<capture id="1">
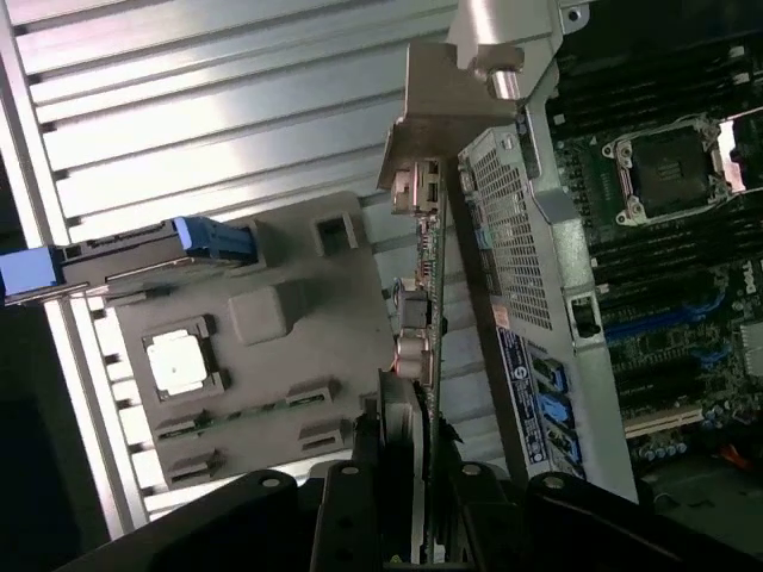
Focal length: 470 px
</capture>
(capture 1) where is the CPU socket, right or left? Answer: right
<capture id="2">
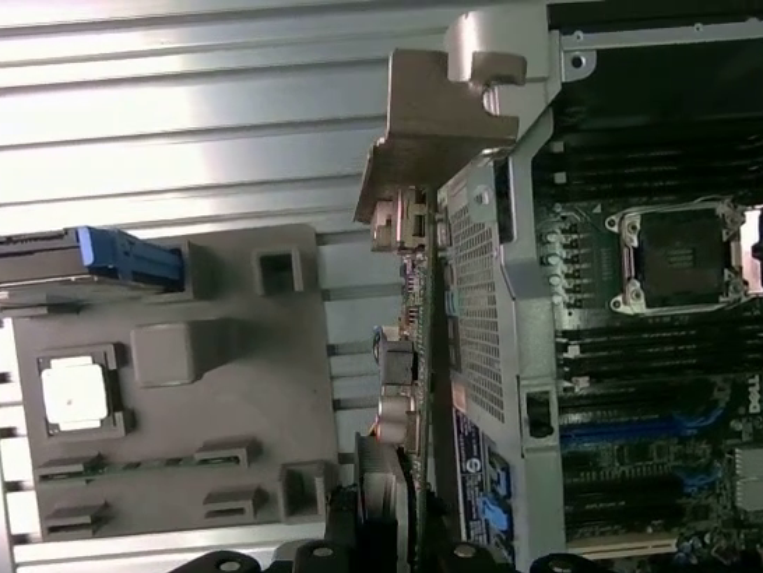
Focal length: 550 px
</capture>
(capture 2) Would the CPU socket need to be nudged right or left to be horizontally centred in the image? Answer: left
